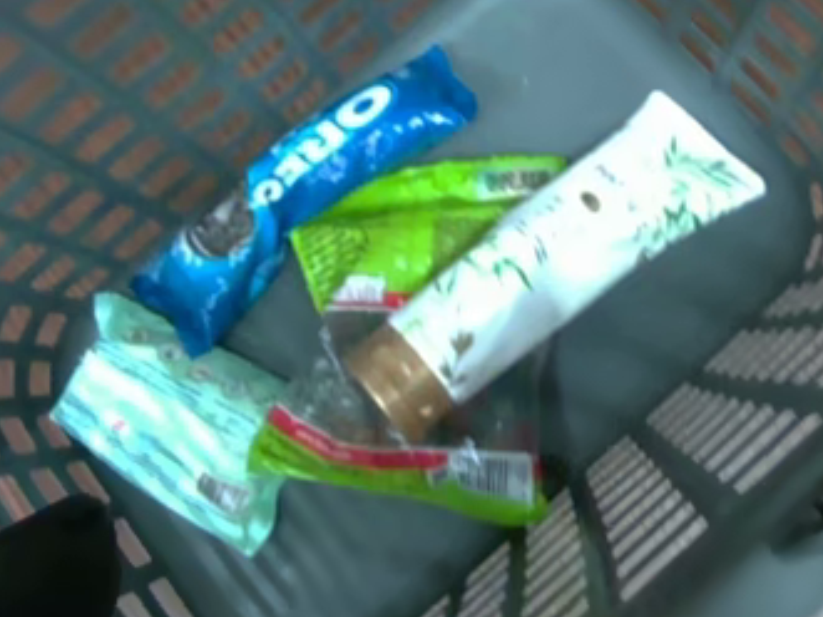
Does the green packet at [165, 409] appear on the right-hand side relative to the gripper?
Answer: no
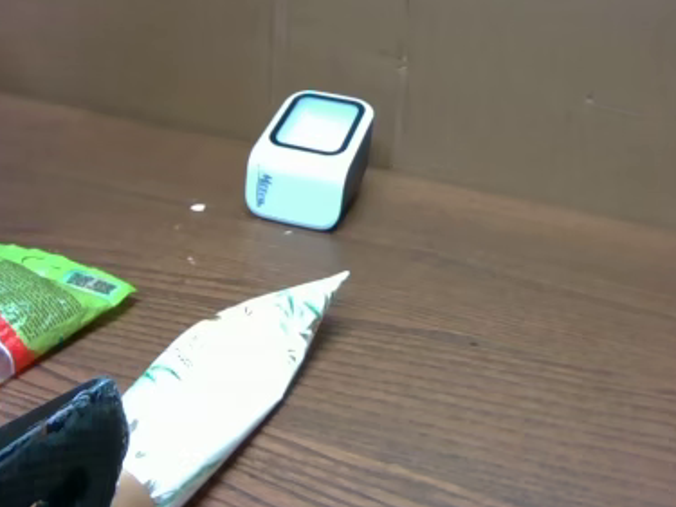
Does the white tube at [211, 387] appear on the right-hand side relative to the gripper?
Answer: no
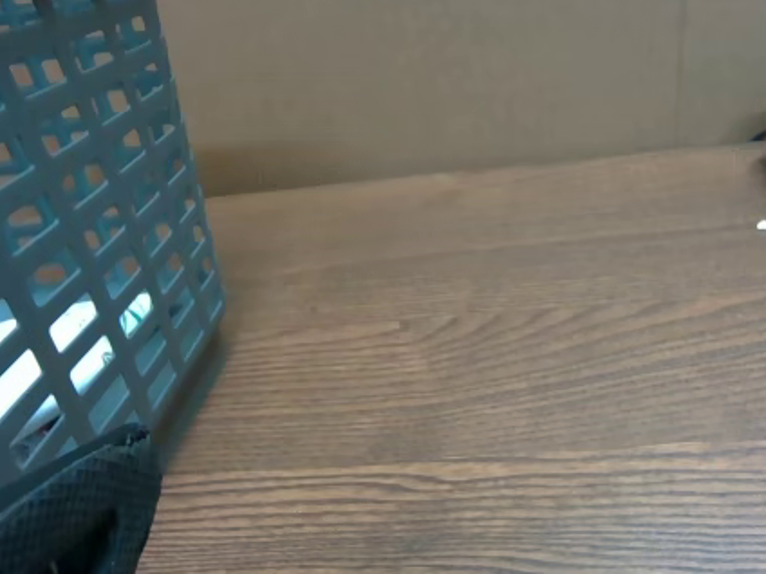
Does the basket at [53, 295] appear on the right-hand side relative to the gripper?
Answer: no
